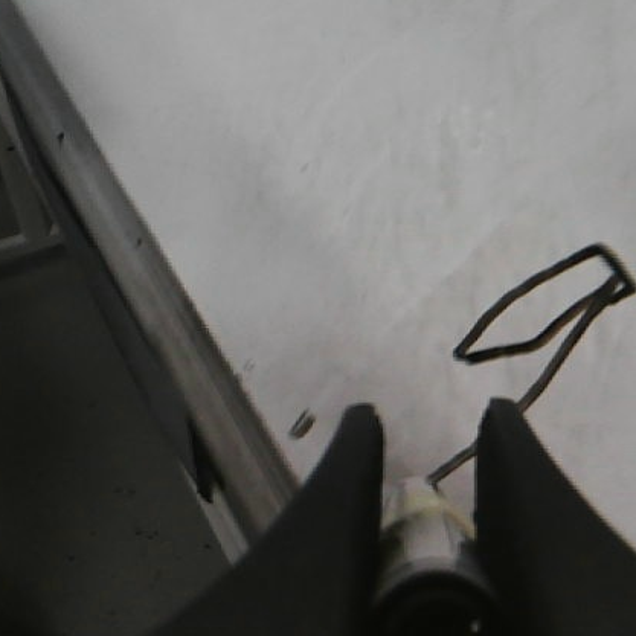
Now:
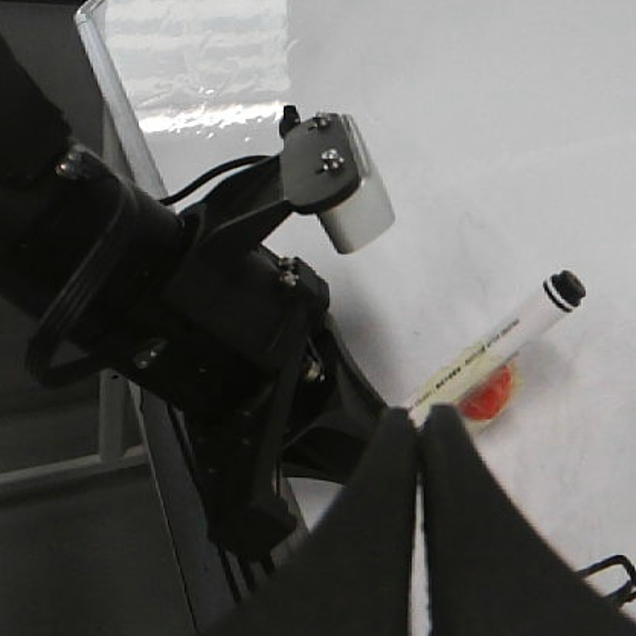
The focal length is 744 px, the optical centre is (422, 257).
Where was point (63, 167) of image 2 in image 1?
moved
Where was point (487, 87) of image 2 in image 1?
out of view
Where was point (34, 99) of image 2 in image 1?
moved
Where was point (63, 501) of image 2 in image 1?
out of view
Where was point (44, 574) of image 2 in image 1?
out of view
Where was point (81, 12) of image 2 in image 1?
out of view
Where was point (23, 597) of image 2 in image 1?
out of view
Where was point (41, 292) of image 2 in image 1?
moved
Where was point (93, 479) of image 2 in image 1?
[19, 256]
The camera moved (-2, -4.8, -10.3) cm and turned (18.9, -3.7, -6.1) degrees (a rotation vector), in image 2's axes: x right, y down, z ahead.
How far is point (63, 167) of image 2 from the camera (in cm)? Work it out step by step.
Same point in image 1: it moved, so can't triangulate
Depth by eye ≈ 23.2 cm
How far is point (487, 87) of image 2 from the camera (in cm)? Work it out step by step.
Same point in image 1: out of view, so can't triangulate
Depth by eye ≈ 43.1 cm
